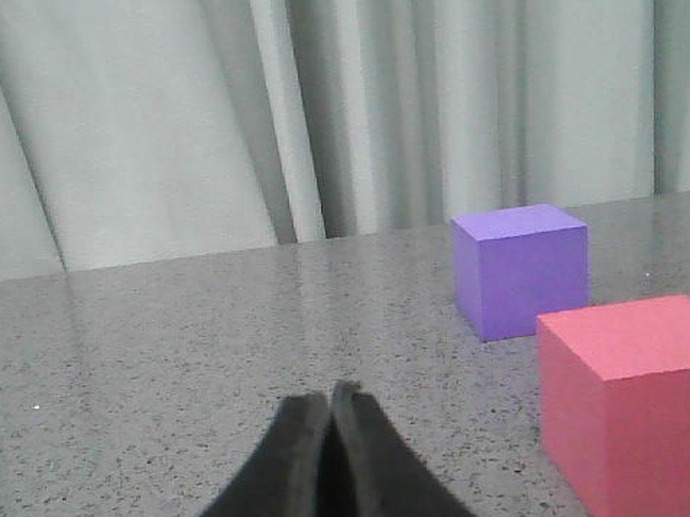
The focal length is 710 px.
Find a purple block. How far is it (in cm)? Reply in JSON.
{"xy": [520, 257], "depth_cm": 38.4}
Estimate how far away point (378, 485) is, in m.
0.080
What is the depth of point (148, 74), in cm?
61.2
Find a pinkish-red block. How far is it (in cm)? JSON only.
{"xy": [664, 396], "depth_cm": 22.6}
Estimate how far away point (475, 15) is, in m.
0.612
